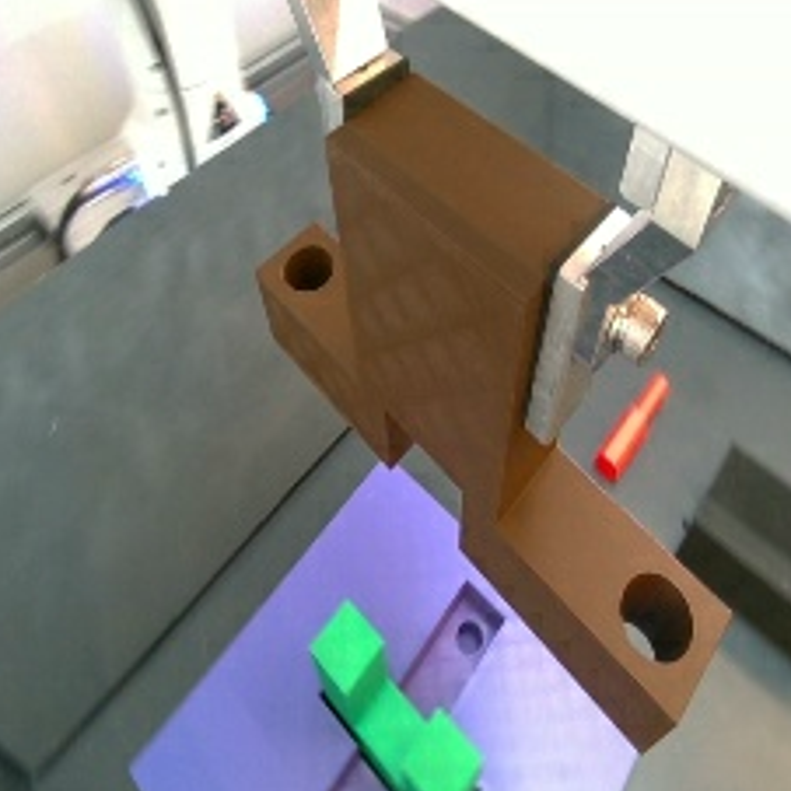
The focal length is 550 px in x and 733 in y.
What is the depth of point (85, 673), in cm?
38.7
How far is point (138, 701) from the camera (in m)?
0.399
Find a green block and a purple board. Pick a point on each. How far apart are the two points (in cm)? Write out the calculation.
Green block: pixel (348, 656), depth ≈ 30.3 cm
Purple board: pixel (253, 757), depth ≈ 32.9 cm
Gap in the image plane ≈ 8.2 cm
Depth gap = 32.9 - 30.3 = 2.6 cm
Distance = √(gap in the image plane² + depth gap²) = √(8.2² + 2.6²) = 8.6 cm
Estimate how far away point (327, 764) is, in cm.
32.6
